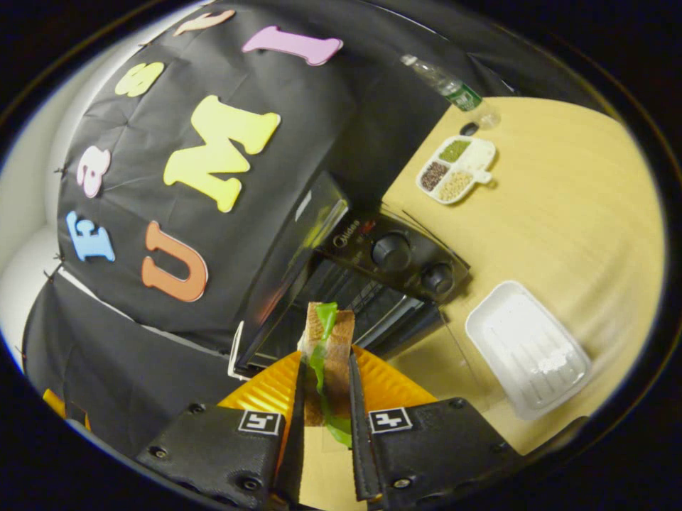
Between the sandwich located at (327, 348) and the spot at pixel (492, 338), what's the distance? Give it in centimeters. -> 23.8
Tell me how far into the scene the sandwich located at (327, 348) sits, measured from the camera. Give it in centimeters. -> 12.8
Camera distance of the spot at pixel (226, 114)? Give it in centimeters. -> 45.5
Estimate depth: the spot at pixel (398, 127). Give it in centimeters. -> 51.0
